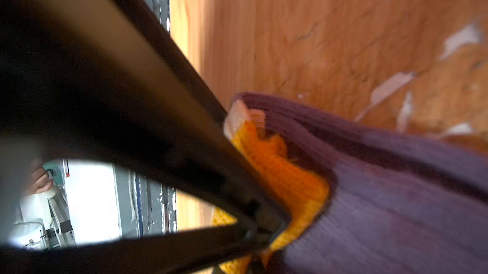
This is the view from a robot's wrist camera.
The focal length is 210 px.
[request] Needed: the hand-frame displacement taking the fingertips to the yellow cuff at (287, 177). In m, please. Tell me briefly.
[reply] 0.017 m to the right, 0.048 m up and 0.008 m back, gripper frame.
